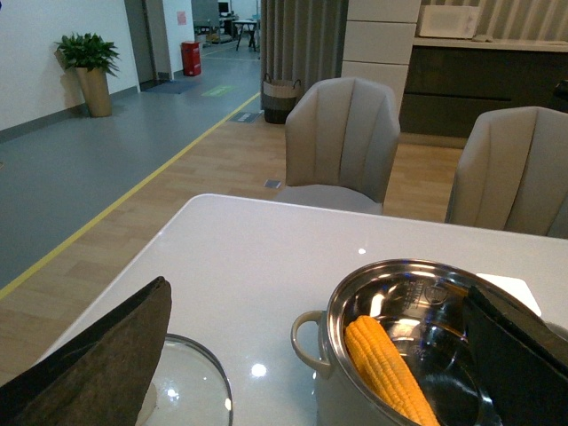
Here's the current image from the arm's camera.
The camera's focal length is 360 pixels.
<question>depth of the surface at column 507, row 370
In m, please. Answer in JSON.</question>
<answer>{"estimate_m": 0.083}</answer>
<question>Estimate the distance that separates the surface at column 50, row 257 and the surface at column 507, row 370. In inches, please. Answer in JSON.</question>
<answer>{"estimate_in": 85.7}</answer>
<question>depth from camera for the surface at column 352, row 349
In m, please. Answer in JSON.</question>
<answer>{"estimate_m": 0.395}</answer>
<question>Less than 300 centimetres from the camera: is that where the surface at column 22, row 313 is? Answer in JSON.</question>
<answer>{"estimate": true}</answer>
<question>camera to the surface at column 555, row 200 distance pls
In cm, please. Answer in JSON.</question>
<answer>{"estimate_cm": 115.3}</answer>
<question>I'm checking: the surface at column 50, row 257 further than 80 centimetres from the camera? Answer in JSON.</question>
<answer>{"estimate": true}</answer>
